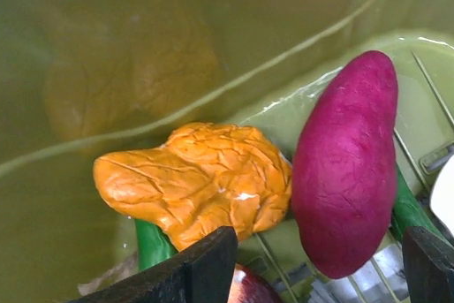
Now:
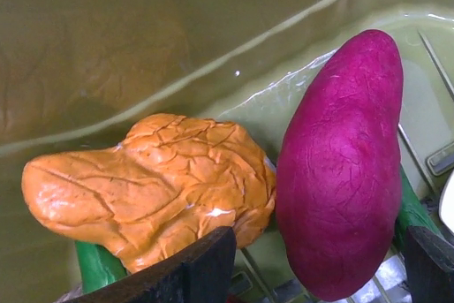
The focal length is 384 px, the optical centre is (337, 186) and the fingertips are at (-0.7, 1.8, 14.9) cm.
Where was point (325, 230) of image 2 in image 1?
[332, 212]
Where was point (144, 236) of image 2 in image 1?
[187, 213]
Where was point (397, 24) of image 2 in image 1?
[393, 46]
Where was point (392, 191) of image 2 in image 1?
[388, 182]
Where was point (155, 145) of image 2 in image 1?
[191, 142]
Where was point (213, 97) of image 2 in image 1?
[238, 105]
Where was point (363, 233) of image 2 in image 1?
[364, 216]
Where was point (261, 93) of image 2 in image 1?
[279, 102]
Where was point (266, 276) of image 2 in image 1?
[280, 263]
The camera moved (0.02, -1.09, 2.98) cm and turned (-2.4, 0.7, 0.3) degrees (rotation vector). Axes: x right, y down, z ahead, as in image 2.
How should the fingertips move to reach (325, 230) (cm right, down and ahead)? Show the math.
Same point in image 1: (332, 212)
Lens distortion: small
Corrected for the turn = (332, 212) rotated by (2.4, -0.7, -0.3) degrees = (327, 196)
Shift in y = 196 - 230 = -34 px
Pixels from centre = 196 - 186 = 10 px
Depth = (focal length * move down - pixels from centre * move ahead) / shift = (384 * (-1.09) - 10 * 2.98) / (-34) = (-418.56 - 29.8) / (-34) = -448.36 / (-34) = 13.2 cm
Right of the camera = (x - centre x) * depth / focal length = (325 - 337) * 13.2 / 384 = -0.4 cm
Down from the camera = (y - centre y) * depth / focal length = (230 - 186) * 13.2 / 384 = 1.5 cm
From the fingertips = (right, down, depth) - fingertips = (-0.4, 1.5, 13.2) - (-0.7, 1.8, 14.9) = (0.3, -0.3, -1.7) cm
If I closed now, would that point be between the fingertips? maybe
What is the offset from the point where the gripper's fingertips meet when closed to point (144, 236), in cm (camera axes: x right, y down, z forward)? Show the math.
Same point in image 1: (187, 213)
Lens distortion: small
Corrected for the turn = (187, 213) rotated by (2.4, -0.7, -0.3) degrees = (182, 198)
Shift in x = 182 - 144 = 38 px
Pixels from centre = 182 - 337 = -155 px
Depth = (focal length * move right - pixels from centre * move ahead) / shift = (384 * 0.02 - (-155) * 2.98) / 38 = (7.68 - (-461.9)) / 38 = 469.58 / 38 = 12.4 cm
Right of the camera = (x - centre x) * depth / focal length = (144 - 337) * 12.4 / 384 = -6.2 cm
Down from the camera = (y - centre y) * depth / focal length = (236 - 186) * 12.4 / 384 = 1.6 cm
From the fingertips = (right, down, depth) - fingertips = (-6.2, 1.6, 12.4) - (-0.7, 1.8, 14.9) = (-5.5, -0.2, -2.5) cm
If I closed now, would that point be between the fingertips? no
